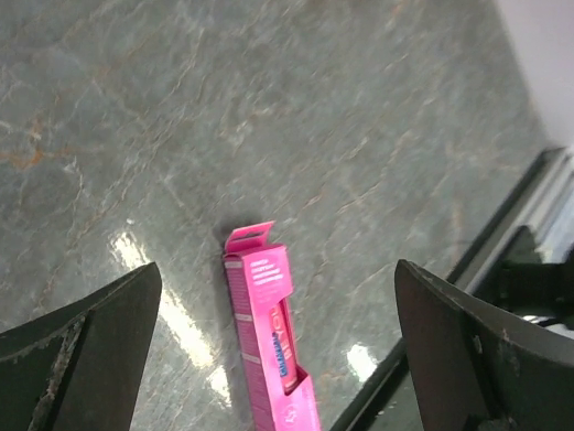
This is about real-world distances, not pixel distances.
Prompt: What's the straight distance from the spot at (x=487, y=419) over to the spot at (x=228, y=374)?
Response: ~10.0 inches

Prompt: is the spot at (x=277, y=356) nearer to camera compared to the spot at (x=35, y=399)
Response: No

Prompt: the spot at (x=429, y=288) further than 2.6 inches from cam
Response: Yes

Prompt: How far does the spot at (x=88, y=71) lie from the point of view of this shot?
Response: ~10.8 inches

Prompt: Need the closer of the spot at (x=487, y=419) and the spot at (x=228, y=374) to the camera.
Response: The spot at (x=487, y=419)

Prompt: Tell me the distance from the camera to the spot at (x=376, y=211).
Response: ~16.5 inches

